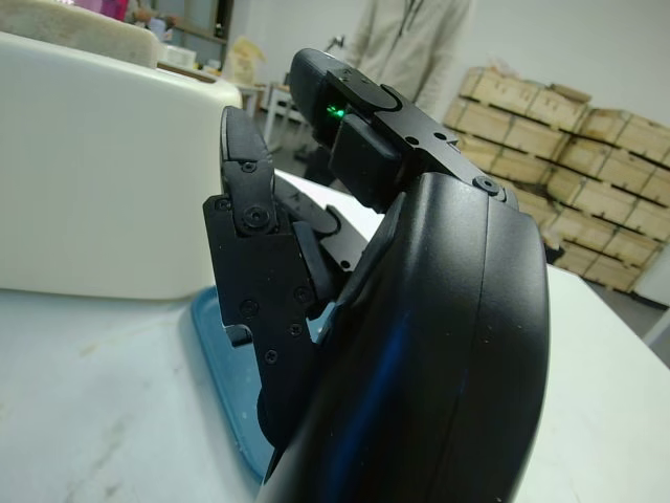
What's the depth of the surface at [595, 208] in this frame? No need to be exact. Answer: The camera is separated from the surface at [595, 208] by 2.5 meters.
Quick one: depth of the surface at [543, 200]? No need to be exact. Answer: The photo places the surface at [543, 200] at a depth of 2.6 meters.
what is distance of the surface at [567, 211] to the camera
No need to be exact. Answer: Looking through the camera, the surface at [567, 211] is about 2.6 meters away.
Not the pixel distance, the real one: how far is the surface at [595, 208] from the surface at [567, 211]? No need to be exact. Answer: The distance from the surface at [595, 208] to the surface at [567, 211] is 0.2 meters.
